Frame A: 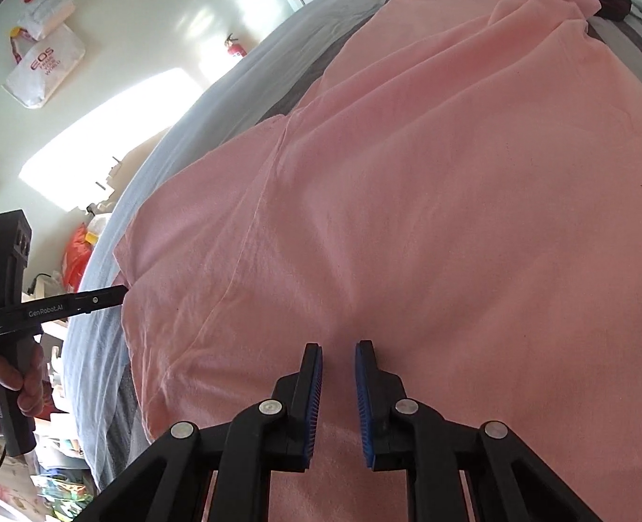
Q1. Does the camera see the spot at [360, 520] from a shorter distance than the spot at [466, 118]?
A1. yes

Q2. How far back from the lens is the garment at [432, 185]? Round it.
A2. Roughly 5 inches from the viewpoint.

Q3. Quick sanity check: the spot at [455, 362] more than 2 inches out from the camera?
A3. yes

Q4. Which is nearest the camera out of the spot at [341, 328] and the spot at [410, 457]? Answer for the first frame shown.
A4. The spot at [410, 457], by the look of it.

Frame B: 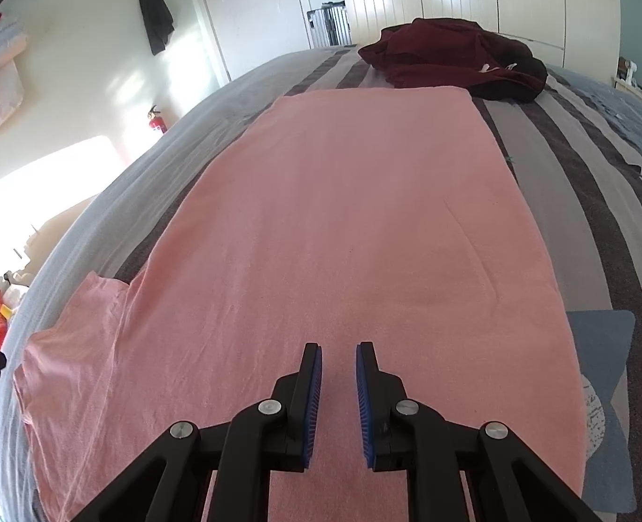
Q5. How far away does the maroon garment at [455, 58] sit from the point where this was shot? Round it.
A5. 15 inches or so.

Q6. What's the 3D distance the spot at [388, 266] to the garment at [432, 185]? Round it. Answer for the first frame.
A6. I get 2 inches.

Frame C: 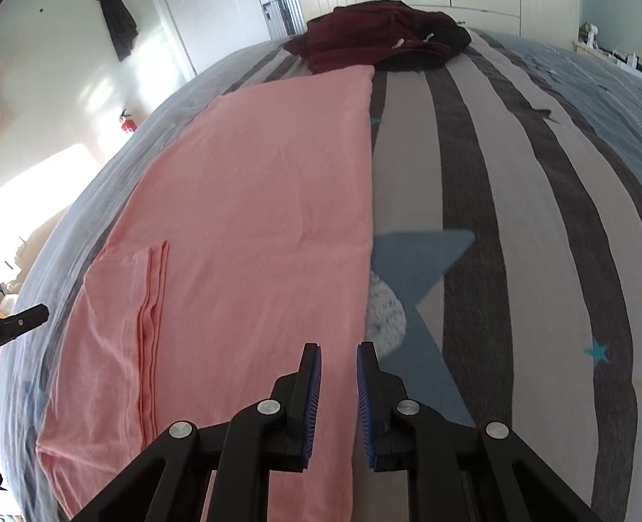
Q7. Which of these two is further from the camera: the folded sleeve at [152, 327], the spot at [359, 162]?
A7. The spot at [359, 162] is further away.

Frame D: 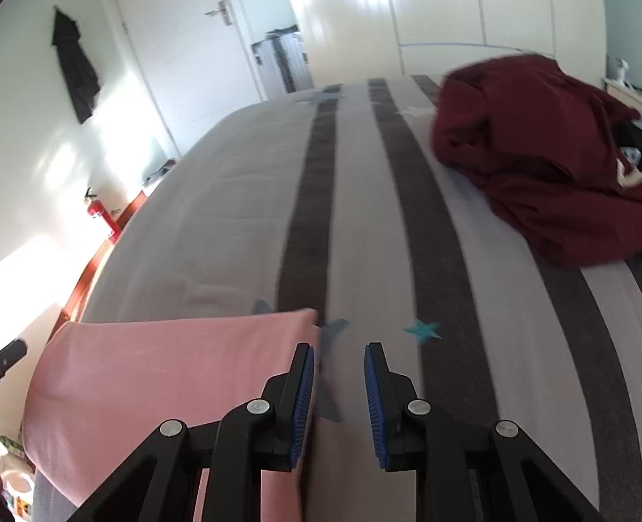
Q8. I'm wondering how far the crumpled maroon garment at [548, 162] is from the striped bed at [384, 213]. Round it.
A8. Somewhere around 6 inches.

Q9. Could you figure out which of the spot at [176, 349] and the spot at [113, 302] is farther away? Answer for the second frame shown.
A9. The spot at [113, 302] is the farther one.

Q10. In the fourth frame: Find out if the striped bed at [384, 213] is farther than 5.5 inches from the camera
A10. yes

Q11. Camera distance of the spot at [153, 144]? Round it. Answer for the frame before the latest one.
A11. Roughly 18 inches from the viewpoint.

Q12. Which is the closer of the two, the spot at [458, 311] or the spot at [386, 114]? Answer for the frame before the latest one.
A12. The spot at [458, 311] is nearer the lens.

